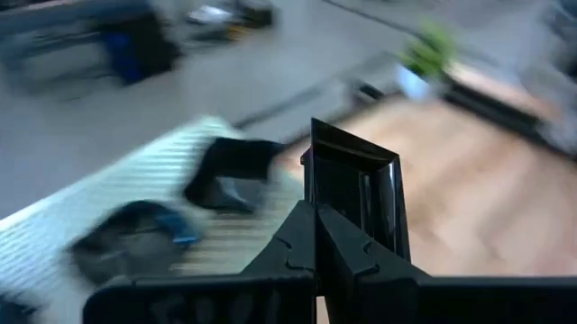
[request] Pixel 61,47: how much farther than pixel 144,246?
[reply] 224.2 centimetres
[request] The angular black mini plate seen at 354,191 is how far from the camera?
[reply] 13.3 centimetres
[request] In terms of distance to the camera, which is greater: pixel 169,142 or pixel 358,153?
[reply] pixel 169,142
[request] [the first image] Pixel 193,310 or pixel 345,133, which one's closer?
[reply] pixel 193,310
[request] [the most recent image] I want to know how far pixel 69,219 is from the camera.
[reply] 29.0 centimetres
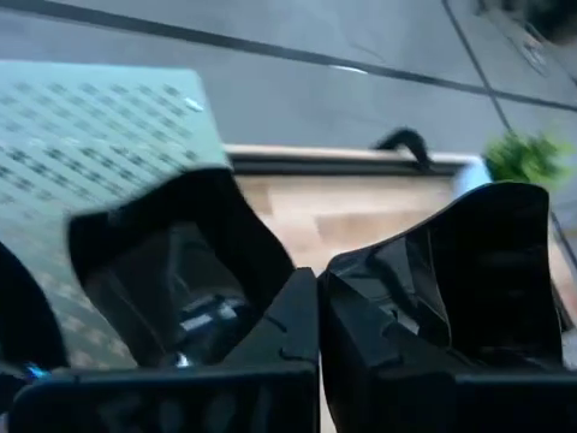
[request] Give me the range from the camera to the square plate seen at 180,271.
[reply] 19.2 centimetres
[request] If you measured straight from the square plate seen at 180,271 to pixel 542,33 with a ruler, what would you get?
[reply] 486.5 centimetres
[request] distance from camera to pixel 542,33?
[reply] 387.1 centimetres
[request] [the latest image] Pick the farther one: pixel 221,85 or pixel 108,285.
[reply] pixel 221,85
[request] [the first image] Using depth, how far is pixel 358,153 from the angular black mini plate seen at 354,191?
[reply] 1.8 centimetres
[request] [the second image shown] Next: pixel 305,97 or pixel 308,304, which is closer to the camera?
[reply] pixel 308,304
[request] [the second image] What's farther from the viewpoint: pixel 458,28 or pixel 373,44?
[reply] pixel 458,28
